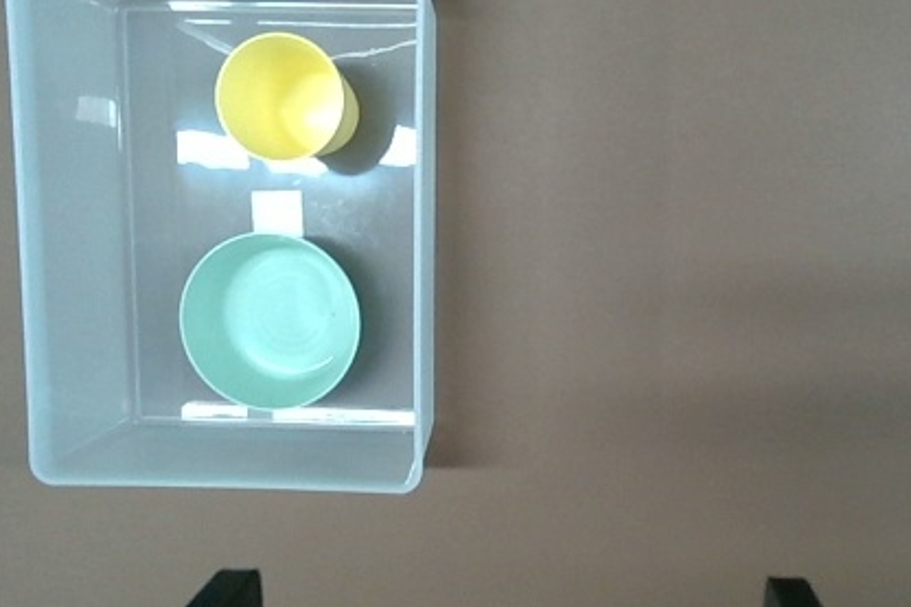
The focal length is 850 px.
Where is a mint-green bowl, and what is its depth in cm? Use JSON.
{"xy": [268, 310], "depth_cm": 60.5}
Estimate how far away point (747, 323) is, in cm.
60.2
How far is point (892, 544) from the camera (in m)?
0.620
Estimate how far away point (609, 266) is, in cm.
59.9
